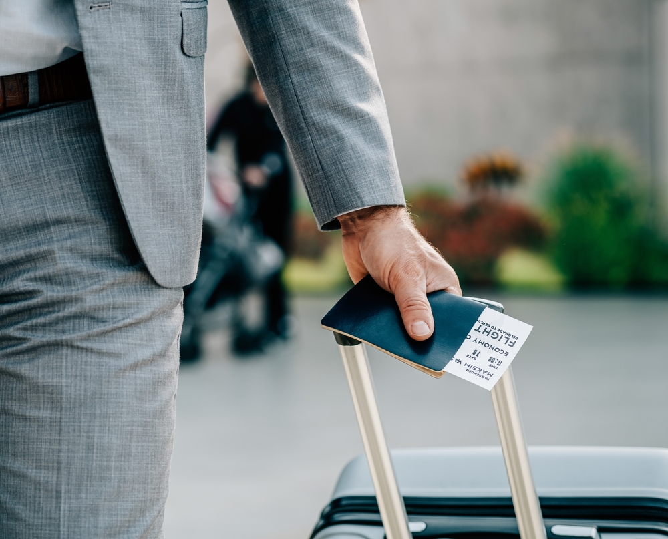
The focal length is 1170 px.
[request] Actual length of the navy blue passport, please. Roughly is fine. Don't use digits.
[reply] one hundred twenty-nine millimetres
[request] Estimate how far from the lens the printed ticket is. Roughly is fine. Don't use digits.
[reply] one thousand fifty-four millimetres
